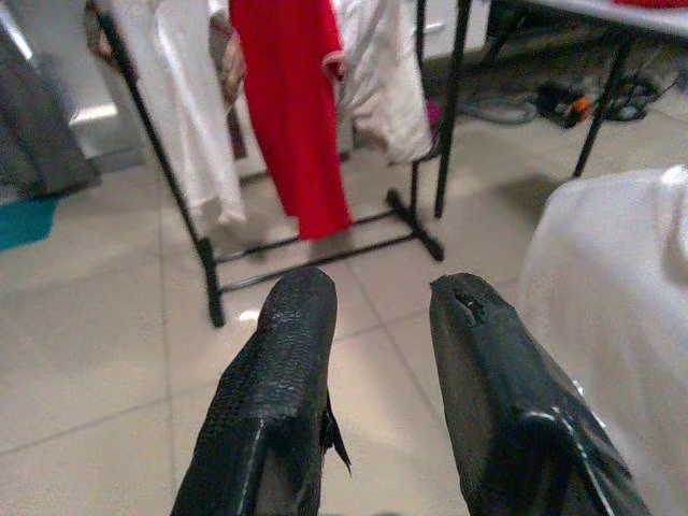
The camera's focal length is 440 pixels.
(1) what's the gap in depth from the surface at 268,324 to the surface at 357,73
[A] 531 mm
[B] 980 mm
Solution: [B]
(2) Estimate, in the real 3D scene, the distance from the surface at 182,47 to the surface at 185,152.
[A] 144 mm
[B] 237 mm
[C] 87 mm
Solution: [B]
(3) Depth to the surface at 182,47, please.
[A] 2377 mm
[B] 1471 mm
[C] 910 mm
Solution: [C]
